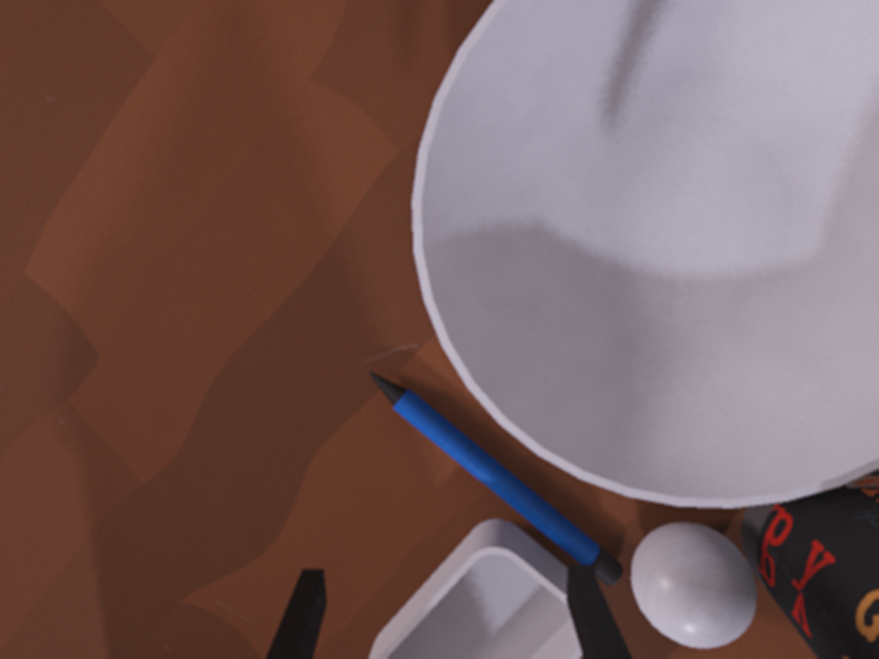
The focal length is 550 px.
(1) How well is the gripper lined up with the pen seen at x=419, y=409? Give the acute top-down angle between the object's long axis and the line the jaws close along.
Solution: 40 degrees
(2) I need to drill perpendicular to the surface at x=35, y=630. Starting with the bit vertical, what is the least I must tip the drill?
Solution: 0 degrees
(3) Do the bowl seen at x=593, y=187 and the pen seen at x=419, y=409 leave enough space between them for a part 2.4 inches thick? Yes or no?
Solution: no
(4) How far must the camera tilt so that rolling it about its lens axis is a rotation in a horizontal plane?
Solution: 11 degrees
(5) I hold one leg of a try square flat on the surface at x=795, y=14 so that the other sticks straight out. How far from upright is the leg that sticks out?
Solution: 36 degrees
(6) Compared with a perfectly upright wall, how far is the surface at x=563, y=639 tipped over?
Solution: 1 degree
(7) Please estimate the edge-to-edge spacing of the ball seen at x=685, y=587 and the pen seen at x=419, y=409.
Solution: 0.2 inches
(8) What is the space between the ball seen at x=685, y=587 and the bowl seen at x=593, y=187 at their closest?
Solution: 0.9 inches
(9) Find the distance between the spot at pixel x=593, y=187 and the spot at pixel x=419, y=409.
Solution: 4.4 inches
